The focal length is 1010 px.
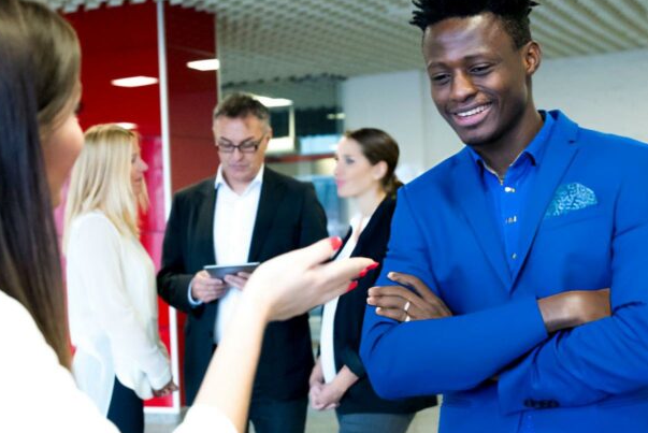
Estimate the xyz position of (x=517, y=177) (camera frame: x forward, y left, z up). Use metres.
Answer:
(1.73, -0.32, 0.07)

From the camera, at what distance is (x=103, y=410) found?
324cm

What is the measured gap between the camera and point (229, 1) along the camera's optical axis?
25.1 feet

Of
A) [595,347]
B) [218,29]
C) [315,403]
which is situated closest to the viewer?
[595,347]

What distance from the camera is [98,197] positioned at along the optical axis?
3295mm

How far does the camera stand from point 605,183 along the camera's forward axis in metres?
1.61

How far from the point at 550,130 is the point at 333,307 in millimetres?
1507

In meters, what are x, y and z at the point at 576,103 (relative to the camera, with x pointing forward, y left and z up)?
(11.75, -2.86, 1.29)

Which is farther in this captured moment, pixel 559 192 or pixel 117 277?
pixel 117 277

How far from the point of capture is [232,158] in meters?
3.52

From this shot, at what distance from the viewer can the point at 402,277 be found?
5.74 feet

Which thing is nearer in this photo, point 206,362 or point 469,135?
point 469,135

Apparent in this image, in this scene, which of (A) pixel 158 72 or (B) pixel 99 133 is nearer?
(B) pixel 99 133

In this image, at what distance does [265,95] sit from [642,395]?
1117 cm

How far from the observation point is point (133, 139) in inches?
134

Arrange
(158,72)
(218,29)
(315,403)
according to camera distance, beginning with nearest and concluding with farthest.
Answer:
(315,403), (158,72), (218,29)

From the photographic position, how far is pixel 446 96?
174cm

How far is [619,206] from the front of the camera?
1.60m

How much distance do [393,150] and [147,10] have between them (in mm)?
4343

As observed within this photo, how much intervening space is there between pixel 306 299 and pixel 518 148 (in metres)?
0.74

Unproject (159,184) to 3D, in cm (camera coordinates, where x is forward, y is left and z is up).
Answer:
(742, 121, 24)

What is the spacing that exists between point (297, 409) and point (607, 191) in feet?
6.28

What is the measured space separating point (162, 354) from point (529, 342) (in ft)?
6.40
